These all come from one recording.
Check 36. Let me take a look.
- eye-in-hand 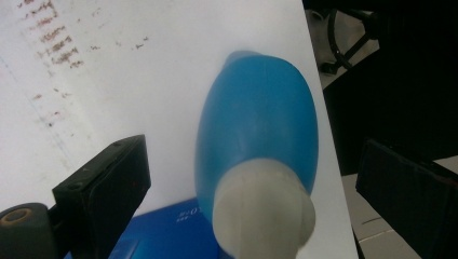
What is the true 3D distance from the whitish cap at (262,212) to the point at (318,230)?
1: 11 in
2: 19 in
1
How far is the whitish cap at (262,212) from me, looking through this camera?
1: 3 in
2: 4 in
1
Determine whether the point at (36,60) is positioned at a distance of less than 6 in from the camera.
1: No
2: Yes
1
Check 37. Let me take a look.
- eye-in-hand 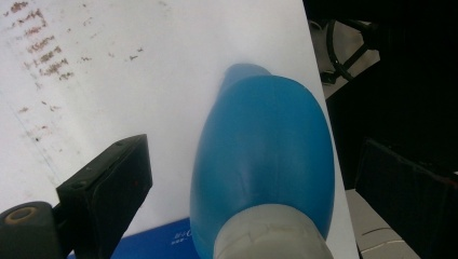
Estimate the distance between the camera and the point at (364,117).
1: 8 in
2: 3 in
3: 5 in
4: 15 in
4
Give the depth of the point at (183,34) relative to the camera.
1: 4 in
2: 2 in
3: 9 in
3
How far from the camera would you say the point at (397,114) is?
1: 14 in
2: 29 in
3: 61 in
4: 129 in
1
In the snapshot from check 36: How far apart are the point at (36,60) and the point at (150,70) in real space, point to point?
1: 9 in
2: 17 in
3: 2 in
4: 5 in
4
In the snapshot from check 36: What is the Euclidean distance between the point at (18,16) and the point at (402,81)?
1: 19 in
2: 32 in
1
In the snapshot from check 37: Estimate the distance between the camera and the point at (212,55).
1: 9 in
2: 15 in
1
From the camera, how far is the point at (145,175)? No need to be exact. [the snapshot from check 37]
4 in
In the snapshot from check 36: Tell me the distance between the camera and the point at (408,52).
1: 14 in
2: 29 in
1
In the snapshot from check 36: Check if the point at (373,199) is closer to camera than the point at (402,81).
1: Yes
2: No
1
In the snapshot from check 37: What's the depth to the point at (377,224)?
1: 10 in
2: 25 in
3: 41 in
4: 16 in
3
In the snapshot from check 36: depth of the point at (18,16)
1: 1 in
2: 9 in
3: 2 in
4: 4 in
2
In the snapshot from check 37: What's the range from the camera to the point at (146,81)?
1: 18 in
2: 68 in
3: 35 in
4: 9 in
4
